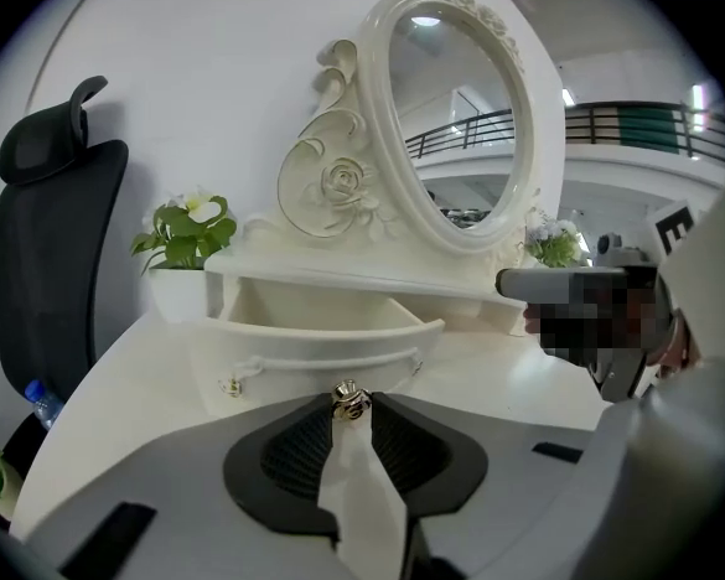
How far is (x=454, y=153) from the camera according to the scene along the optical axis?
10.357 feet

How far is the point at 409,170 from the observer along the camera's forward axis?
0.846 ft

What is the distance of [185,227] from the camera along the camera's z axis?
0.380 ft

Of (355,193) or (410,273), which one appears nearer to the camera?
(355,193)

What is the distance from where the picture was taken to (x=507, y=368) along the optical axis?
0.844ft

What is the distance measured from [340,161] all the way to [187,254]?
0.21 meters

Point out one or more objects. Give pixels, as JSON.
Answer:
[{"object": "oval mirror", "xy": [454, 118]}, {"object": "small gold knob", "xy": [348, 399]}, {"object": "drawer", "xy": [312, 336]}]

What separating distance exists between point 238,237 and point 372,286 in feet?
0.66

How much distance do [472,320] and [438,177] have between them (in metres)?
4.05

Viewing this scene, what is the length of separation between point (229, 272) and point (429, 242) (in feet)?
1.05

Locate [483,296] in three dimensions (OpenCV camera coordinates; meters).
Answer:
(0.195, 0.010, 0.275)

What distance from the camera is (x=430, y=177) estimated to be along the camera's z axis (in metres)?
3.54

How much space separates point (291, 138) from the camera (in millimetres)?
200

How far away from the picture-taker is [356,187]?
0.23 metres

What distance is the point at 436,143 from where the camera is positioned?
11.503 ft

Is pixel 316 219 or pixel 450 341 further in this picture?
pixel 450 341

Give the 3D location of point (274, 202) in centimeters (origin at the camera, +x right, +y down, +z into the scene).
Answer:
(-11.2, -11.5, 21.6)

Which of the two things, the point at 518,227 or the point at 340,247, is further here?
the point at 518,227
